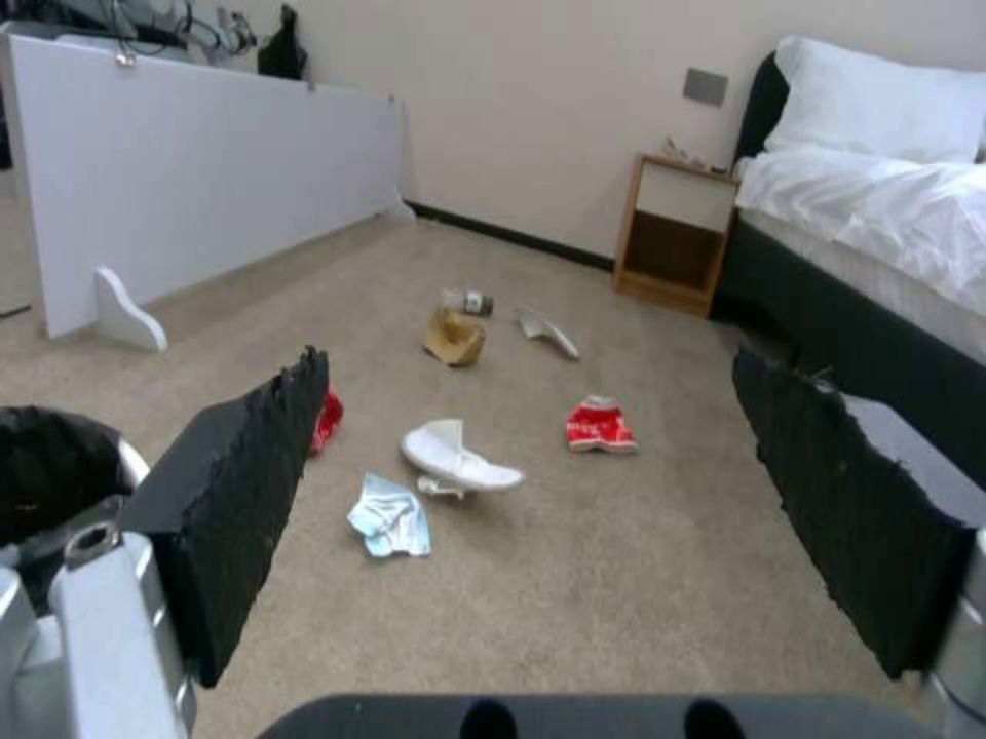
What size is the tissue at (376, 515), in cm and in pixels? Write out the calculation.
True span: about 12.0 cm
Edge pixels: (347, 515), (427, 515)
Apparent span = 427 - 347 = 80 px
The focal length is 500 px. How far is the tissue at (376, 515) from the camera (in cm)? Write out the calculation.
Depth = focal length * true span / apparent span = 500 * 12.0 / 80 = 75.0 cm
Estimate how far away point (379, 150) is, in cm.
222.3
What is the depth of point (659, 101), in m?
2.222
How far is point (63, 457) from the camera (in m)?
0.346
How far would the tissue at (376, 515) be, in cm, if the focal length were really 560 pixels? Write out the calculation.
Depth = focal length * true span / apparent span = 560 * 12.0 / 80 = 84.0 cm
